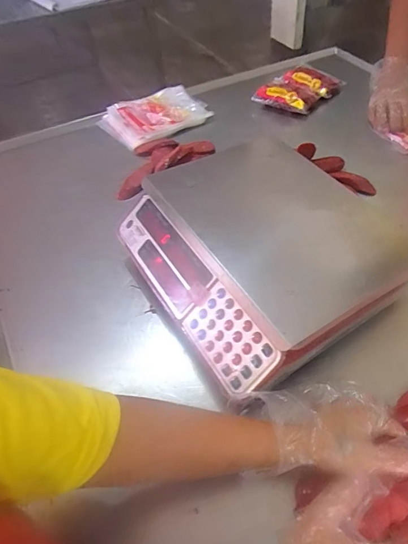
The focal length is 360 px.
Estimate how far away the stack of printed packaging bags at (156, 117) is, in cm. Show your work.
Edges: (110, 135), (202, 102)
Physical size ≈ 23.4 cm
Apparent size = √((202 − 110)² + (135 − 102)²) = 98 px
Distance from the camera = focal length × physical size / apparent size = 360 × 23.4 / 98 = 86.0 cm
